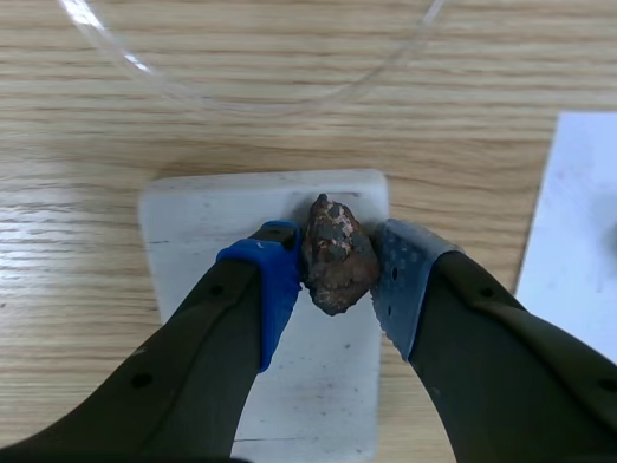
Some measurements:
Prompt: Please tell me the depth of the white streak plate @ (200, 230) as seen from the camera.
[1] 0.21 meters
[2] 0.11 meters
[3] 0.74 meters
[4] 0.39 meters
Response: 2

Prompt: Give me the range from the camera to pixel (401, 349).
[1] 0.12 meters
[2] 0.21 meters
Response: 1

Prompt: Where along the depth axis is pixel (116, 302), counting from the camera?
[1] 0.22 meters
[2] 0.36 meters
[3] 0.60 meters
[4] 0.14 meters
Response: 4

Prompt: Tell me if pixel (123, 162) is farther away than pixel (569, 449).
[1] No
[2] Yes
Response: 2

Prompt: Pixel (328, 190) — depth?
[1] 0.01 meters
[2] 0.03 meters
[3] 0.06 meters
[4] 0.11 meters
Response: 4

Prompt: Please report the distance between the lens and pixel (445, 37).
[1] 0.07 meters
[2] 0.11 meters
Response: 2

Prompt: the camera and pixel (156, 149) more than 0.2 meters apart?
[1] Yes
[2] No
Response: 2

